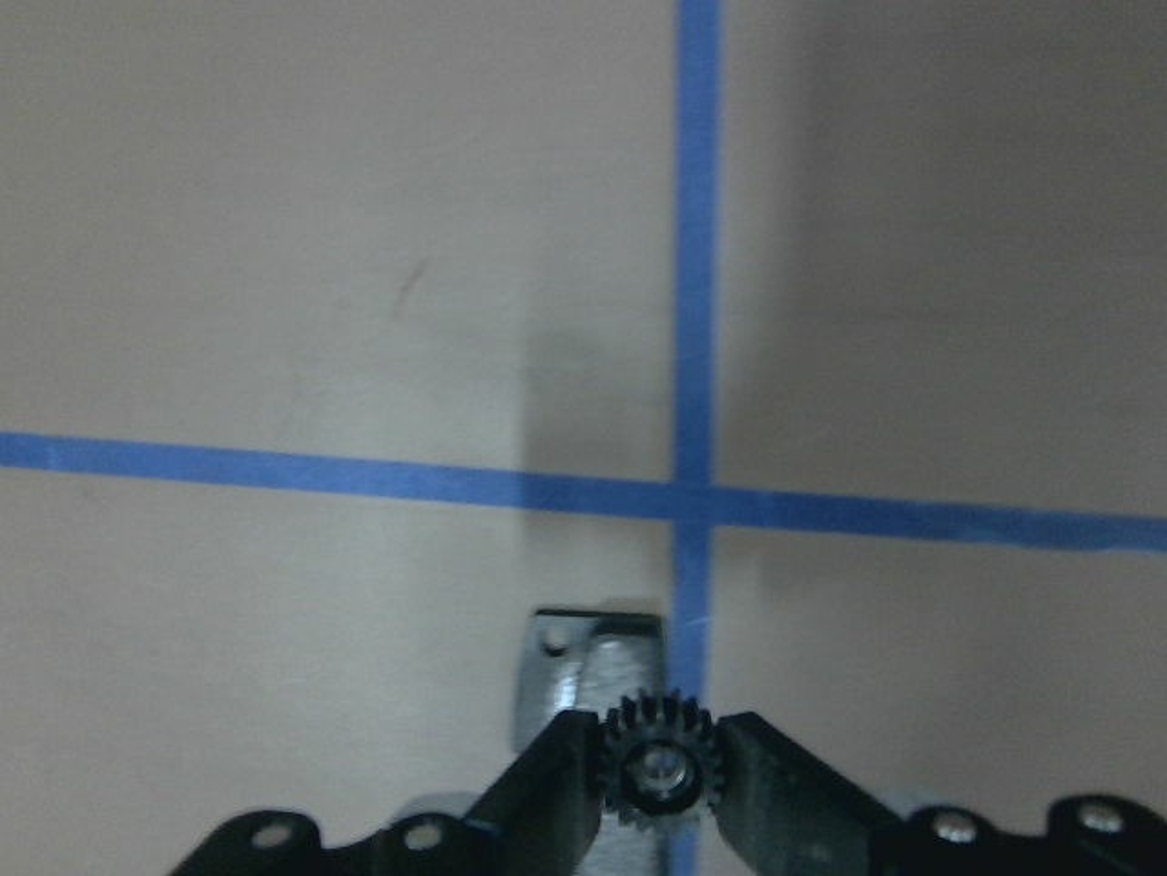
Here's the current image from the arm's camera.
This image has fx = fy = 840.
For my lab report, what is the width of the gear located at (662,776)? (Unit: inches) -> The gear located at (662,776): about 0.8 in.
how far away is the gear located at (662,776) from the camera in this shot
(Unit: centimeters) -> Its depth is about 13.7 cm.
